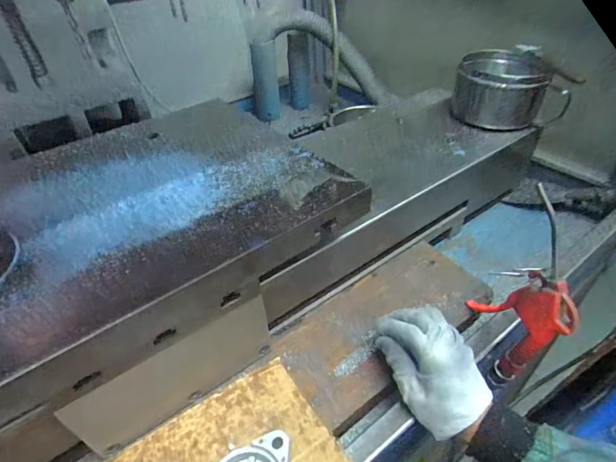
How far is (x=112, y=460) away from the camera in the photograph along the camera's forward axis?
0.336m

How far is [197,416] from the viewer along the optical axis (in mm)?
363

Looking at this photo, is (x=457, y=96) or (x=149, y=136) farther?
(x=457, y=96)

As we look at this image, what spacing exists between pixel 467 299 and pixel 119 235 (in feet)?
1.275

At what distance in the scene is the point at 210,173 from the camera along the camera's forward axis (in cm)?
40.8

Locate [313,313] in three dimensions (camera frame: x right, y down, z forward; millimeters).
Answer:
(7, 99, 457)

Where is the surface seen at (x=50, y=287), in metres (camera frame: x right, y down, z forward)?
(-0.199, 0.044, 0.293)

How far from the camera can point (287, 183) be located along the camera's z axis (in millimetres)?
388

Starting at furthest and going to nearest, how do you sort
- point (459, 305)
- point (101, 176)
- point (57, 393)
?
1. point (459, 305)
2. point (101, 176)
3. point (57, 393)

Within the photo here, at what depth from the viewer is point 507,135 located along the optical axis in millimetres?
589

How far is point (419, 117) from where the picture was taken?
27.14 inches

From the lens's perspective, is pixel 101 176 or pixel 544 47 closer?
pixel 101 176

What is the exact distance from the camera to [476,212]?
2.057ft

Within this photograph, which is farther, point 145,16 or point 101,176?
point 145,16

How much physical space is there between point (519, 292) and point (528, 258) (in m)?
0.234

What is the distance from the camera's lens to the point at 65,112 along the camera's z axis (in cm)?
61.0

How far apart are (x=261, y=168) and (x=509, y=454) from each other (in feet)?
1.146

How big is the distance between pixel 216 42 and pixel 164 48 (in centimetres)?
12.2

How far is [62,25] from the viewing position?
1.841ft

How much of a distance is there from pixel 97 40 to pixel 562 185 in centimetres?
82.9

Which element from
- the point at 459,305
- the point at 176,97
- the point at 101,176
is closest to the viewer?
the point at 101,176

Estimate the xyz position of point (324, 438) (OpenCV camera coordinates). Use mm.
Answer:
(15, 189, 346)

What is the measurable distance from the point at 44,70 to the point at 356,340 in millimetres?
600
